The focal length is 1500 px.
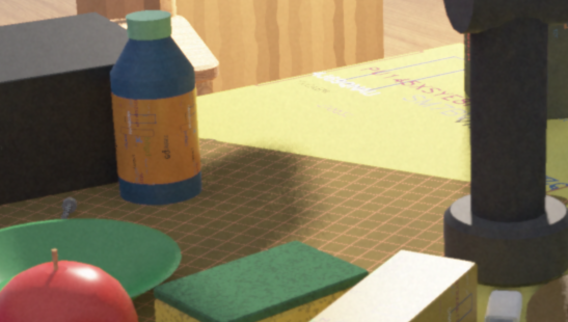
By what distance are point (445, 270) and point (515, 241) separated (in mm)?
74

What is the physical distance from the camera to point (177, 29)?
109.32 inches

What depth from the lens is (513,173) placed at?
0.835m

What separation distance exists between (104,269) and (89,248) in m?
0.022

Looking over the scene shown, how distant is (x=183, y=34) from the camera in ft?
8.975

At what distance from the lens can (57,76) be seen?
1.004 meters

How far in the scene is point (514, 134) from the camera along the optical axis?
0.828 meters

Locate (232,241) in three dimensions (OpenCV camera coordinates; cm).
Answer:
(-3.2, 5.0, 93.0)

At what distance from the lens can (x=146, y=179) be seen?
0.993m

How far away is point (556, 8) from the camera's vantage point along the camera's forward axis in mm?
807

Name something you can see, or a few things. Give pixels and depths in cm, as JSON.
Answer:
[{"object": "plug", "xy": [503, 313], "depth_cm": 79.3}, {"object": "sponge", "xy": [250, 303], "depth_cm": 76.6}]

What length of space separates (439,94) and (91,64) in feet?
1.082

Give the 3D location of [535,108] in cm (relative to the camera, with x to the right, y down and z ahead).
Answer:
(13.9, -2.9, 82.7)

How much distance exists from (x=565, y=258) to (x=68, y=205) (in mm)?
333

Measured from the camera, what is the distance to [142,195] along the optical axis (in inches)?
39.30
